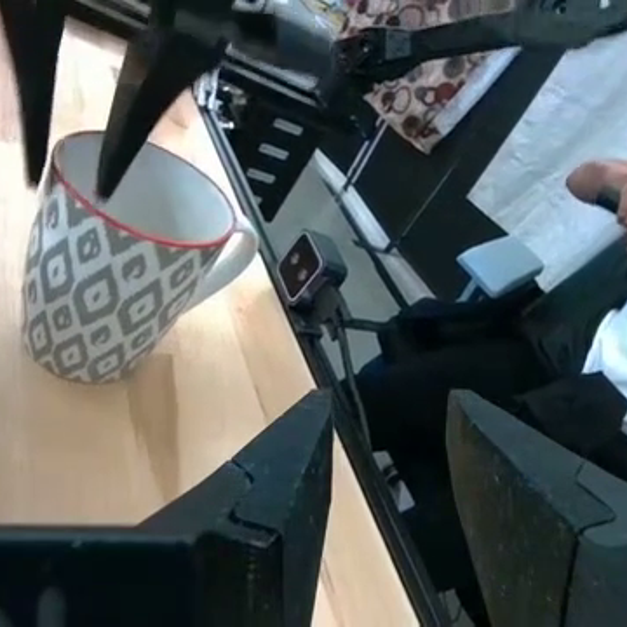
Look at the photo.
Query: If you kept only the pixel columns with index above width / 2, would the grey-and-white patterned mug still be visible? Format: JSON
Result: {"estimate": "no"}
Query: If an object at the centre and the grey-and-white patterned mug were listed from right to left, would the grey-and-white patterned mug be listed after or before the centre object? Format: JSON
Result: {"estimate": "after"}
